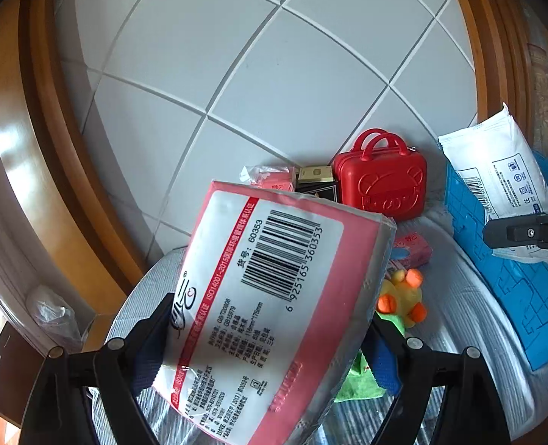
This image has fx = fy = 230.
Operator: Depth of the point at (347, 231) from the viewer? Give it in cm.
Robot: About 8.0 cm.
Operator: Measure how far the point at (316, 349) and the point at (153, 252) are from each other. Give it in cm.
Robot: That's roughly 96.0 cm.
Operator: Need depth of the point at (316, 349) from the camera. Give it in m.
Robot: About 0.070 m.
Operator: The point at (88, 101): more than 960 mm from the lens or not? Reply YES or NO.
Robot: NO.
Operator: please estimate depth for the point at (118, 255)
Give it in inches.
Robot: It's 28.8 in away.
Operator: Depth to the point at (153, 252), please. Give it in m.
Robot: About 0.874 m.
